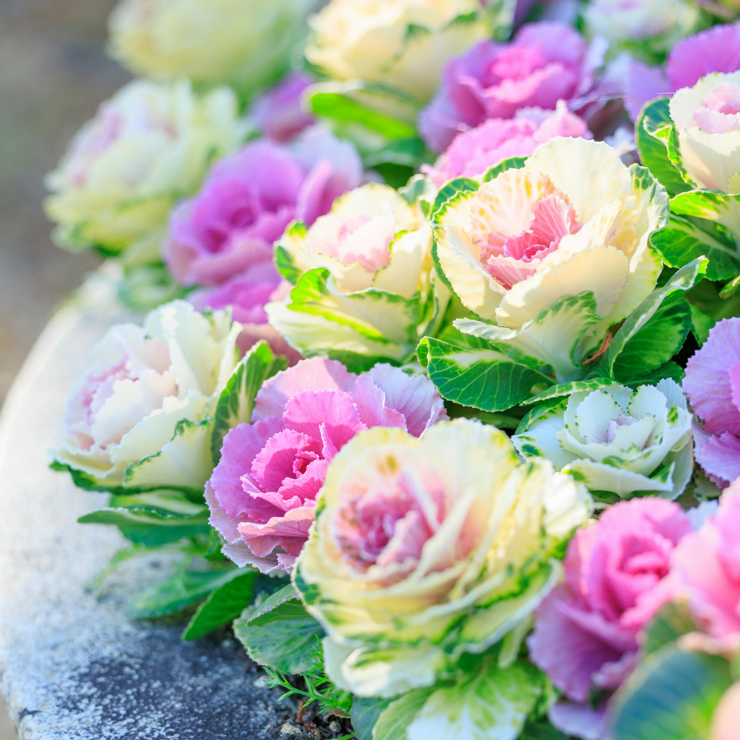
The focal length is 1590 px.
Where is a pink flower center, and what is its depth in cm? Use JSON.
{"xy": [390, 524], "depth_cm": 61.5}
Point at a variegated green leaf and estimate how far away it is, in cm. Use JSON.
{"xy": [241, 393], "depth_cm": 78.7}
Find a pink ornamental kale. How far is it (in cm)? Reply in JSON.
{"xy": [605, 608], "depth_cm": 61.0}
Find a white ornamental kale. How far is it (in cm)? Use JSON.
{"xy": [436, 582], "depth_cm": 60.1}
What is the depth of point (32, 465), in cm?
100.2
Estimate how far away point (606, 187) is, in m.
0.69
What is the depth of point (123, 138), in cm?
109.5
